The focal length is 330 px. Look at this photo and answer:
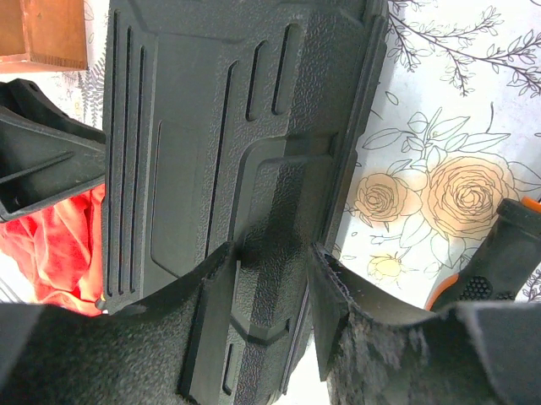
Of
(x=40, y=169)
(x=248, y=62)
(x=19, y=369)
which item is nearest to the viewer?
(x=19, y=369)

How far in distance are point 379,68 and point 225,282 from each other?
0.12m

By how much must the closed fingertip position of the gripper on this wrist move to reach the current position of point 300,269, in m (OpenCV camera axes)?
(0.013, 0.010, 0.001)

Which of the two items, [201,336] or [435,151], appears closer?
[201,336]

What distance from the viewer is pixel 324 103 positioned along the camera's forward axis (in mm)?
123

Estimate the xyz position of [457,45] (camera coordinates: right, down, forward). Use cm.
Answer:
(8.1, -7.1, 14.3)

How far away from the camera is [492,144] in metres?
0.14

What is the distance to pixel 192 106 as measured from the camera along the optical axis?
0.15 meters

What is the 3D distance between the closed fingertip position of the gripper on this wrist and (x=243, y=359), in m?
0.06

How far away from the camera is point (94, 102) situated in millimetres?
316

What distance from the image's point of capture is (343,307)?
0.247 ft

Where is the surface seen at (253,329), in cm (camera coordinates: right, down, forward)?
(-0.9, 5.6, 15.1)

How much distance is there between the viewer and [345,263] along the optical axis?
19.3 cm

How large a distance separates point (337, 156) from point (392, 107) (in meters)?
0.05

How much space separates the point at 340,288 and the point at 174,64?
0.404 ft

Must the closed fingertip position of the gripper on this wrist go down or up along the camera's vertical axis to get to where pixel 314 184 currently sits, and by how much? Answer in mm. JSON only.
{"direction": "up", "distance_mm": 28}

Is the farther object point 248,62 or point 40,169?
point 40,169

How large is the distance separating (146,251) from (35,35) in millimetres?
226

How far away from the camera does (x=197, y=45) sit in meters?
0.14

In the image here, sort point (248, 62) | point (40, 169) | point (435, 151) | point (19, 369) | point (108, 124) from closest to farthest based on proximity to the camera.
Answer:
point (19, 369), point (248, 62), point (435, 151), point (108, 124), point (40, 169)

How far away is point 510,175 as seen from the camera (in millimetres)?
140

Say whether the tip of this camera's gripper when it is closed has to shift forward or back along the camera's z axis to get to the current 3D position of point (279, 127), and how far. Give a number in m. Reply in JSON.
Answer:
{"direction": "back", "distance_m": 0.025}

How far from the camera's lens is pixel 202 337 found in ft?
0.25

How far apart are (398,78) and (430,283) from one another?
0.10 m

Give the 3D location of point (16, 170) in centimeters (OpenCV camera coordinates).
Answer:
(-16.6, -2.3, 21.1)
